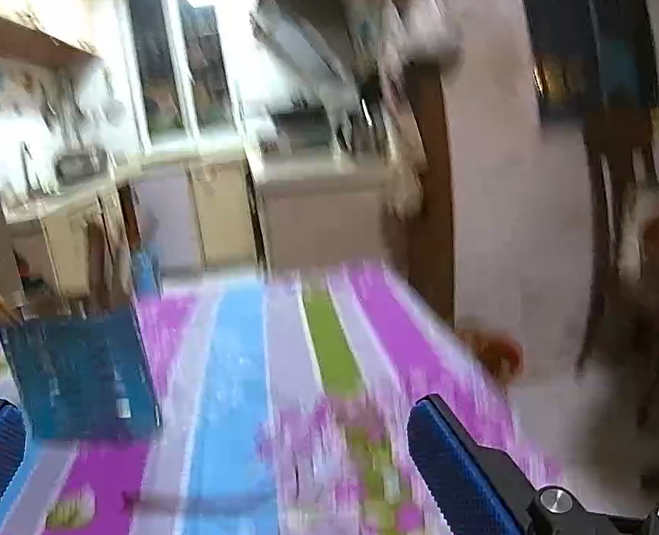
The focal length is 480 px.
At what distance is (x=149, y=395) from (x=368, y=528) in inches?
9.43

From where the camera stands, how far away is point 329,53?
2089 mm

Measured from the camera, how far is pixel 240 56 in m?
3.23

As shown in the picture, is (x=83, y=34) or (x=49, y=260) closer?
(x=49, y=260)

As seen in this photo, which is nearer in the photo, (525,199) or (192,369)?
(192,369)

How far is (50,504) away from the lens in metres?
0.32

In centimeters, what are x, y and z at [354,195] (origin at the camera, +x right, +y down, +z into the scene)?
(9.2, -25.1, 166.6)

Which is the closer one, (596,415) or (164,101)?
(596,415)

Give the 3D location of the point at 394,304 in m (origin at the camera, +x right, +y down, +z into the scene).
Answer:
(0.095, 0.053, 0.689)

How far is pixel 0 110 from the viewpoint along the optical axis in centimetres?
209.6

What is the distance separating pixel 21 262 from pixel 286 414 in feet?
5.10

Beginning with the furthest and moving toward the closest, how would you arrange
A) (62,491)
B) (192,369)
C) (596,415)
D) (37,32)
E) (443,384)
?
(37,32) → (596,415) → (192,369) → (443,384) → (62,491)

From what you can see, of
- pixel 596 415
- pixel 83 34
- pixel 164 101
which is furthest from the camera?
pixel 164 101

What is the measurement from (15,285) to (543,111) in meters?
1.74

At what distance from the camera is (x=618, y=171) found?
151.2 centimetres

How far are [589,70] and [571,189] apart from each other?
1.547ft

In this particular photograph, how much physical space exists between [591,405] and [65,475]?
166.8 centimetres

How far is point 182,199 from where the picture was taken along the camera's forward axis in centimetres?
294.7

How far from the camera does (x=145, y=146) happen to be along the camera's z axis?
3.27 metres

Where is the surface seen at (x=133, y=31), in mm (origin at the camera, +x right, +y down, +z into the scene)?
(-1384, -1795, 3052)

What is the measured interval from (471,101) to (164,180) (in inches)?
84.89

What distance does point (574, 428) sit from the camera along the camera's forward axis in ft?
4.58

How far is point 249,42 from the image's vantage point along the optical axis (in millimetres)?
3205
